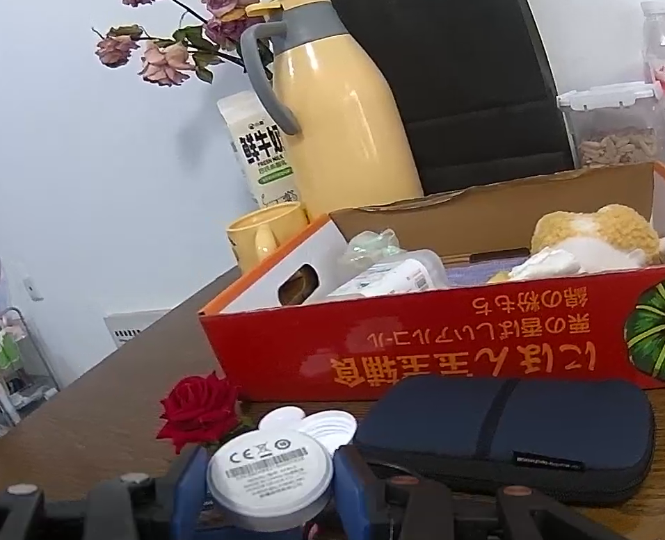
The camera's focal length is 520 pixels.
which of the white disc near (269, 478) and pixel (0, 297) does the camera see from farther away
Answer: Pixel (0, 297), by depth.
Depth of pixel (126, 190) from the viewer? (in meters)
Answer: I'd say 1.110 m.
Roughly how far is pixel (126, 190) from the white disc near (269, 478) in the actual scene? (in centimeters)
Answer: Roughly 111.2 cm.
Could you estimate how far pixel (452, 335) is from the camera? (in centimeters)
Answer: Approximately 26.6 cm.
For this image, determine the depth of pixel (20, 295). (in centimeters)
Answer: Roughly 160.6 cm.
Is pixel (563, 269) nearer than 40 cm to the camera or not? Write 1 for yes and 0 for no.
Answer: 1
